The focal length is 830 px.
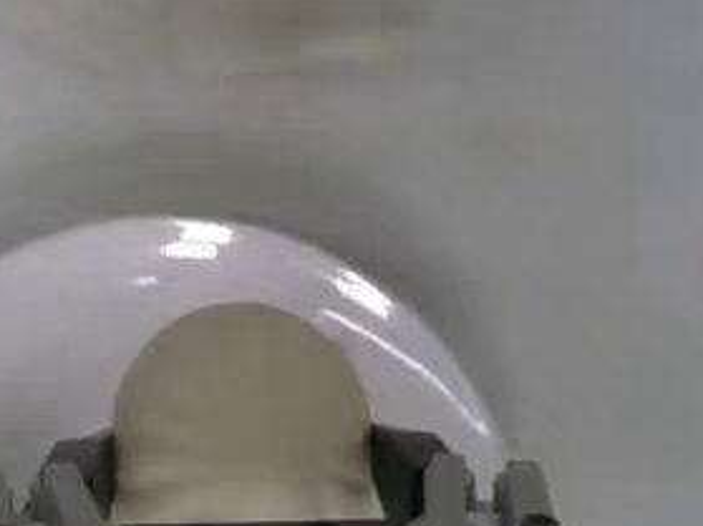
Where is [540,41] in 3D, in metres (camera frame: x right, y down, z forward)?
(0.094, -0.113, 0.443)

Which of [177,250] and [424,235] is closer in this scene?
[177,250]

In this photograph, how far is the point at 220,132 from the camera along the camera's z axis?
38.3 centimetres

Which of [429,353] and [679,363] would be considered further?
[679,363]

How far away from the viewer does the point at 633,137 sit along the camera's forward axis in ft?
1.483

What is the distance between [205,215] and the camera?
1.231 feet

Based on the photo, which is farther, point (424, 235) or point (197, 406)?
point (424, 235)

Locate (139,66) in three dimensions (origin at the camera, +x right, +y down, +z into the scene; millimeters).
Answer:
(-99, -91, 375)

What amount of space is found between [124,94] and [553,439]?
26.0cm

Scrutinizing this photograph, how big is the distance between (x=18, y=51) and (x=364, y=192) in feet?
0.565

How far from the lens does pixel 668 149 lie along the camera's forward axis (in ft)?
1.500

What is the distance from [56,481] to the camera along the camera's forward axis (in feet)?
0.553

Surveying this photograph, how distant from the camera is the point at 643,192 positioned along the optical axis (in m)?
0.449

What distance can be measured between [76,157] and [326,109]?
120 millimetres

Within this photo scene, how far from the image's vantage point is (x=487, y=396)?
405mm

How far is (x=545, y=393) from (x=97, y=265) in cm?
22.2

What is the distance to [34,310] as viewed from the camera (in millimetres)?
329
